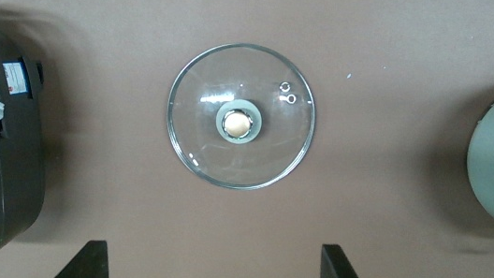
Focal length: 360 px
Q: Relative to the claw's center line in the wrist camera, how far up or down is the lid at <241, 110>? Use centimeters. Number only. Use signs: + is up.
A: +5.2
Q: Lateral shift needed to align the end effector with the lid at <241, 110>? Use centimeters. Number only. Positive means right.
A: +1.6
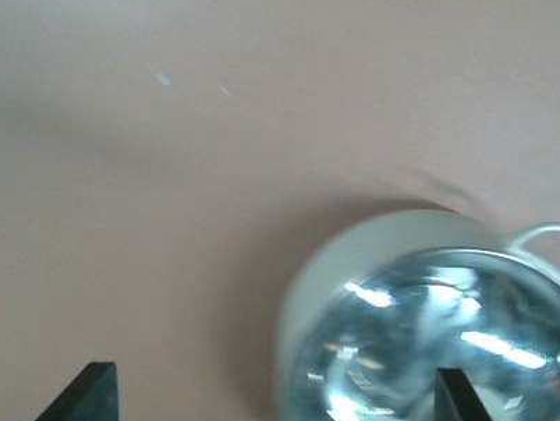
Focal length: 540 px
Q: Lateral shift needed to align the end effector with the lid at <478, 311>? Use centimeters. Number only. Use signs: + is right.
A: +14.2
